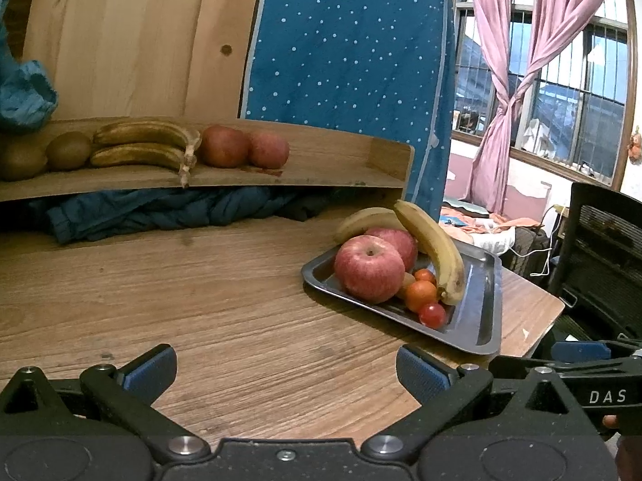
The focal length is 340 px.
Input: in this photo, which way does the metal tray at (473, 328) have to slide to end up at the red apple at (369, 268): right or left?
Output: left
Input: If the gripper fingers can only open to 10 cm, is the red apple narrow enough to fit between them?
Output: yes
